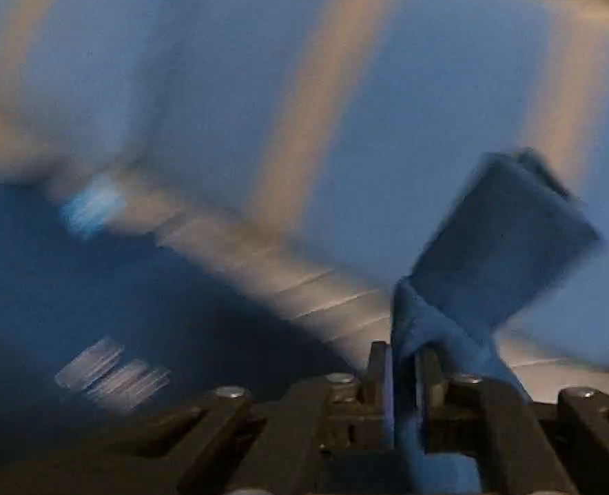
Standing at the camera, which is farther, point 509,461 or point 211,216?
point 211,216

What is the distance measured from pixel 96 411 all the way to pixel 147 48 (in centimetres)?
36.7

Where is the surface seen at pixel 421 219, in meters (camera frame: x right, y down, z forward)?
(0.099, -0.024, 0.426)

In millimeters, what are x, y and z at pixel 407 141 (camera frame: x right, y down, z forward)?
(85, -89, 416)

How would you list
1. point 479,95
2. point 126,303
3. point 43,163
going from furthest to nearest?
point 43,163, point 479,95, point 126,303

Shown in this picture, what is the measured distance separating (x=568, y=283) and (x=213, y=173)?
0.338 metres

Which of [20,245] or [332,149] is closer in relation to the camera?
[20,245]

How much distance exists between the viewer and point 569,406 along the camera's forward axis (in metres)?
0.077

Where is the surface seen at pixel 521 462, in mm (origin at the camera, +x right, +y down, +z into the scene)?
(29, 30, 62)

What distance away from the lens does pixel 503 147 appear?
397 mm

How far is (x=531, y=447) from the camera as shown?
0.214ft

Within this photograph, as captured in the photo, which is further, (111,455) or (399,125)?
(399,125)

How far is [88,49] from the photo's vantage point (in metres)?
0.474

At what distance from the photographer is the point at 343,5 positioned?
16.36 inches

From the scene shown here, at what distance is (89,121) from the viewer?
48.9 cm

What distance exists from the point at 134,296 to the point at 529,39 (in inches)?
14.96

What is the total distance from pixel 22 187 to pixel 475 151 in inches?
15.88

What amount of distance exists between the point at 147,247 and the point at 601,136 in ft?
1.282

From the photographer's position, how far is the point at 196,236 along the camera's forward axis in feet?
1.527

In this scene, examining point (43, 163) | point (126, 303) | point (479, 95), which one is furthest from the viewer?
point (43, 163)

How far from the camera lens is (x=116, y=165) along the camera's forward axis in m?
0.517

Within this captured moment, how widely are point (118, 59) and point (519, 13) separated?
391 mm

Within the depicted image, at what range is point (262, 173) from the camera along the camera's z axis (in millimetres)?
457
